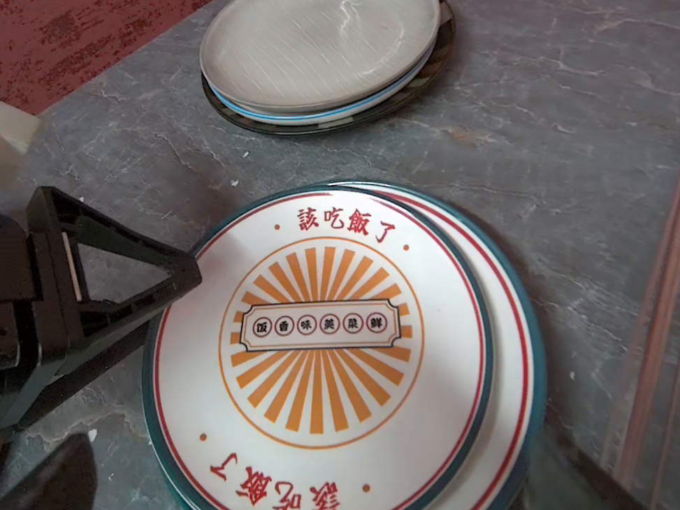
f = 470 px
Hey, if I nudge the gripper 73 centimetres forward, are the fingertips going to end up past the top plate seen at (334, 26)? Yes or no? Yes
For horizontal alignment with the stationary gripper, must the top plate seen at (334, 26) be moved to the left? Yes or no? Yes
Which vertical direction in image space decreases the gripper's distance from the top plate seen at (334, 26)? Up
